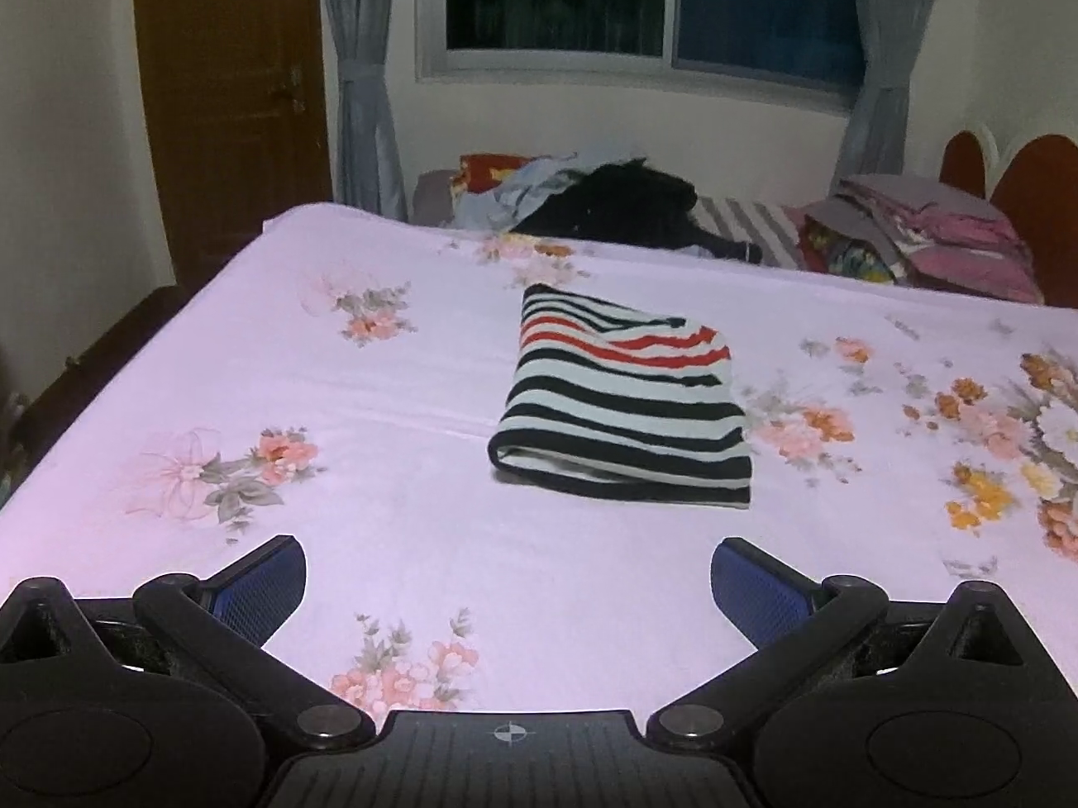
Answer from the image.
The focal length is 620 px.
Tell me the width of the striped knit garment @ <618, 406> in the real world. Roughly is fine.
Something like 20 centimetres.
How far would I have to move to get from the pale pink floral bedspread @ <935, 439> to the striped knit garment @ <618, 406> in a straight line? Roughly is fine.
About 37 centimetres apart.
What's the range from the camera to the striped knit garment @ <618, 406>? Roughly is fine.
Maybe 52 centimetres.
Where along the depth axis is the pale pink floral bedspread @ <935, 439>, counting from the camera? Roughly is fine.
Roughly 56 centimetres.
